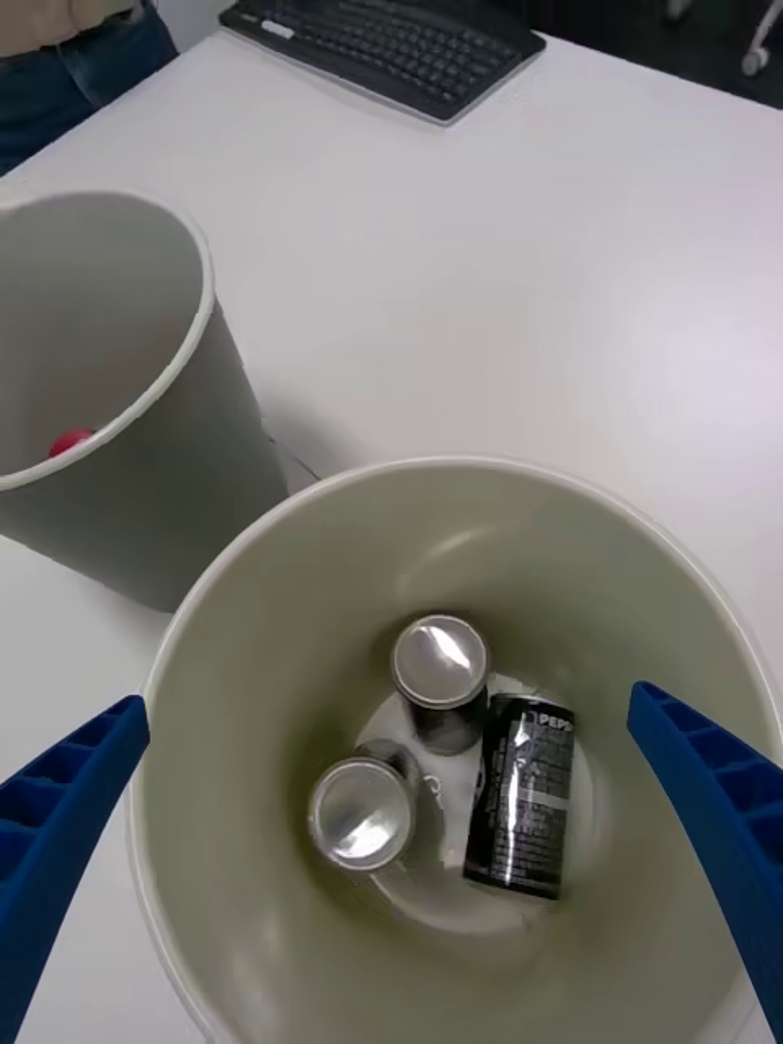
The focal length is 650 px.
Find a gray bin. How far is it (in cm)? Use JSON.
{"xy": [145, 490], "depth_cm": 32.4}
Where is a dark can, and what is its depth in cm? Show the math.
Position in the image: (522, 793)
Edge pixels: (510, 891), (536, 700)
Span in the image = sqrt((536 - 510)^2 + (891 - 700)^2) = 193 px
Actual span ≈ 9.9 cm
Distance from the camera = focal length * actual span / span in the image = 650 * 9.9 / 193 = 33.3 cm
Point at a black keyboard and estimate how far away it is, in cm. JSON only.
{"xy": [384, 49], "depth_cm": 74.9}
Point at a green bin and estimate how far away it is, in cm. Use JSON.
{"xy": [294, 604], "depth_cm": 28.9}
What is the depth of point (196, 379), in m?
0.308
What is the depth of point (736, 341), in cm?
51.6
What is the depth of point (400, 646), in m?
0.339
